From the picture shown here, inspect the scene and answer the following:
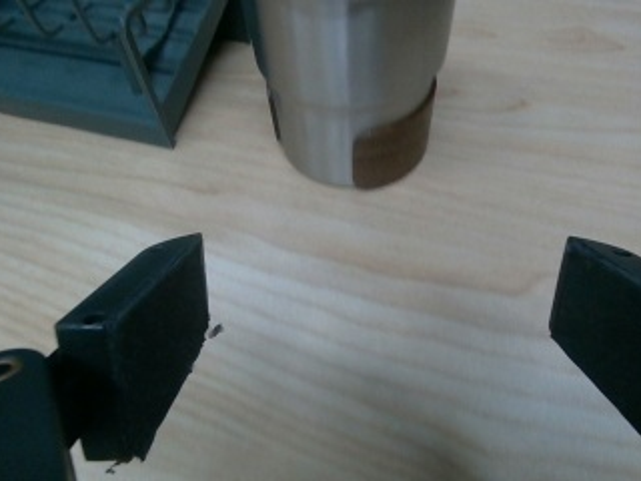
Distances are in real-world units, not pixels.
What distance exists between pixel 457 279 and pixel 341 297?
42mm

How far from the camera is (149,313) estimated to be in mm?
70

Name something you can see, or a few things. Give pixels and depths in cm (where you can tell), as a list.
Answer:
- dark wire basket [63,61]
- light wooden desk [513,201]: 17.4 cm
- short brushed-steel cup [353,81]: 13.9 cm

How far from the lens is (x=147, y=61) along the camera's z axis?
207 mm

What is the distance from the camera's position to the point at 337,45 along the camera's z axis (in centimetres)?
12.8

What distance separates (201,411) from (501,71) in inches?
8.33

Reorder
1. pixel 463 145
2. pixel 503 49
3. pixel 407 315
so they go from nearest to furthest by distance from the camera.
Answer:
pixel 407 315
pixel 463 145
pixel 503 49

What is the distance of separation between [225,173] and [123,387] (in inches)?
5.53

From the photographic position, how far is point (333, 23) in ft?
0.403

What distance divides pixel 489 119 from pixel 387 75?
8.7cm

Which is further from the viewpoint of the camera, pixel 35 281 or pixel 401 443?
pixel 35 281

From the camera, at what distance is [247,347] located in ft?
0.481

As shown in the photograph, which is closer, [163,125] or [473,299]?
[473,299]

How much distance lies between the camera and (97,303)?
67 millimetres

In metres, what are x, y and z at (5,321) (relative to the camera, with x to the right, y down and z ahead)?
(-0.113, 0.029, 0.159)

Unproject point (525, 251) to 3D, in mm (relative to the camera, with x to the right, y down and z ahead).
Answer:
(77, 4, 160)

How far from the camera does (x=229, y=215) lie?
180 mm

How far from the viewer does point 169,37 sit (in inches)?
8.25
